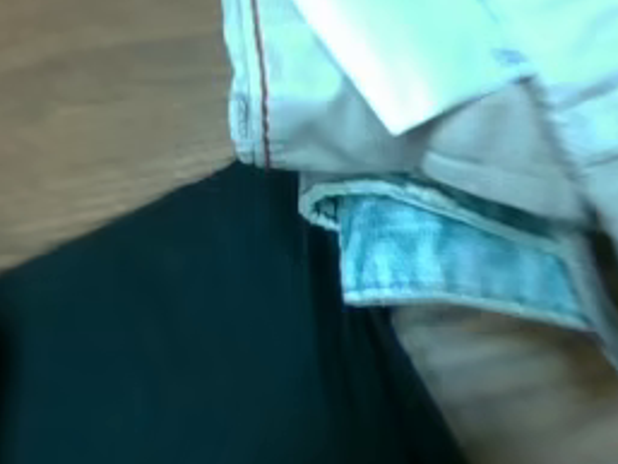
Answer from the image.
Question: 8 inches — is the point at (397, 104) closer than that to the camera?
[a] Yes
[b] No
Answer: a

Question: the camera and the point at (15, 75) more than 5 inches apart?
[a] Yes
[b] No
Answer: a

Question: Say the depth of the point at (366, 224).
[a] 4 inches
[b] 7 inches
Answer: b

